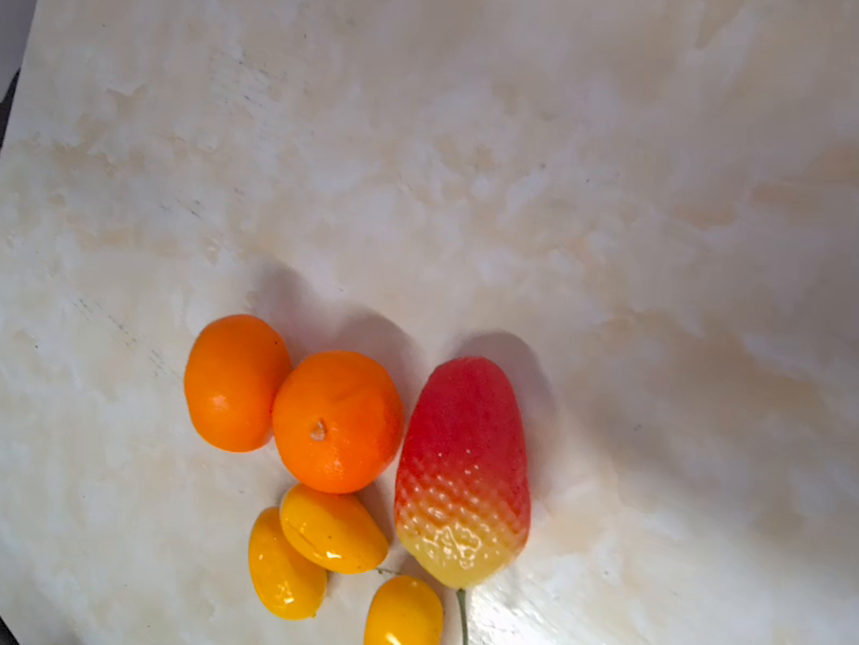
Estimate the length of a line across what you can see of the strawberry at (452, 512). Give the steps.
Real span ≈ 3.7 cm
Opposite edges: (395, 512), (530, 512)
Span in pixels = 530 − 395 = 135 px
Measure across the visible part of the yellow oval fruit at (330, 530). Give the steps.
Real span ≈ 3.6 cm
Opposite edges: (281, 520), (389, 543)
Span in pixels = √((389 − 281)² + (543 − 520)²) = 110 px
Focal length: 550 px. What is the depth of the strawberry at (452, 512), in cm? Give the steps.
Distance from the camera = focal length × real span / span in pixels = 550 × 3.7 / 135 = 15.1 cm
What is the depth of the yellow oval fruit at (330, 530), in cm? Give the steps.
Distance from the camera = focal length × real span / span in pixels = 550 × 3.6 / 110 = 18.0 cm
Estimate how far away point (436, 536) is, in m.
0.147
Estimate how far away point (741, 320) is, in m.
0.139
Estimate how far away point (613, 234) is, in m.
0.153
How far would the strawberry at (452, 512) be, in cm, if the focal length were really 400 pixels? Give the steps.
Distance from the camera = focal length × real span / span in pixels = 400 × 3.7 / 135 = 11.0 cm
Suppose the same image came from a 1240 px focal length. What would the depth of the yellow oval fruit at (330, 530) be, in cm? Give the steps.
Distance from the camera = focal length × real span / span in pixels = 1240 × 3.6 / 110 = 40.6 cm
